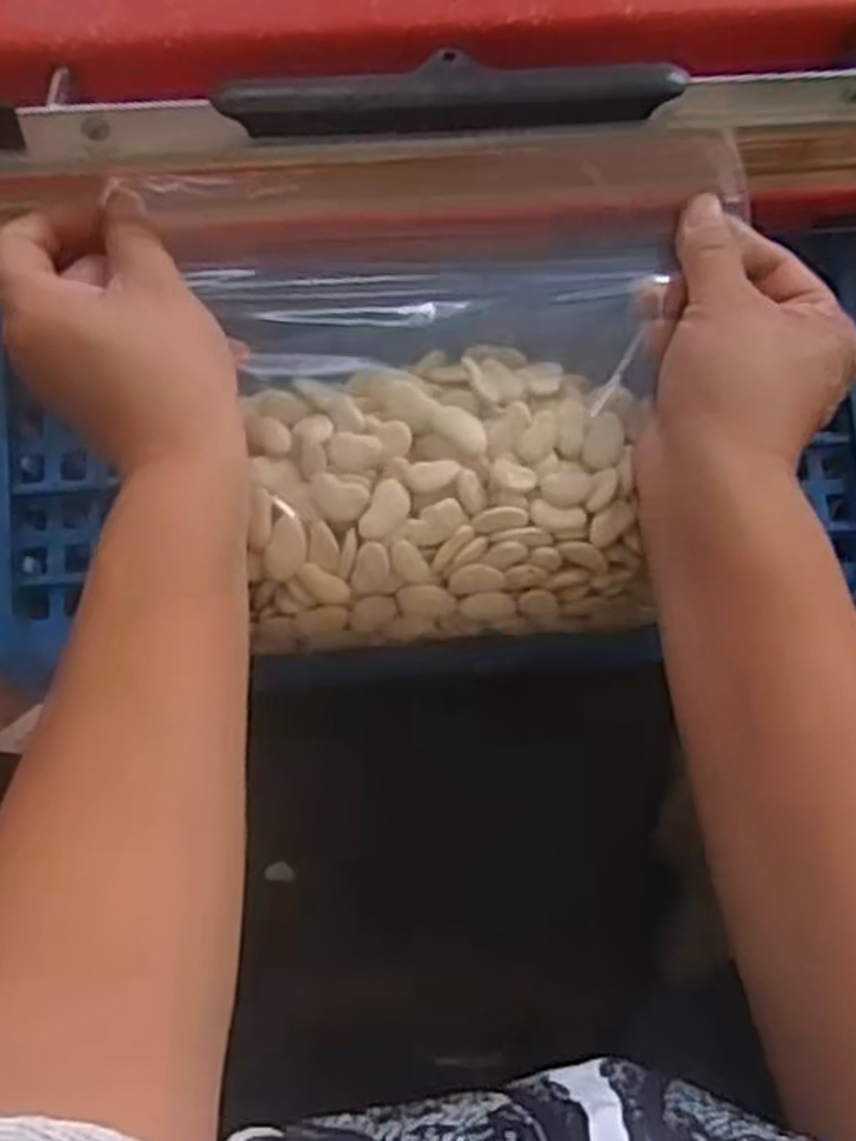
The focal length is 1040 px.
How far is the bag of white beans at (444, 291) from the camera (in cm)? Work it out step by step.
Opposite edges: (129, 180), (745, 180)
True size ≈ 24.2 cm
Size in the image = 745 - 129 = 616 px
Distance = focal length × true size / size in the image = 1040 × 24.2 / 616 = 40.9 cm
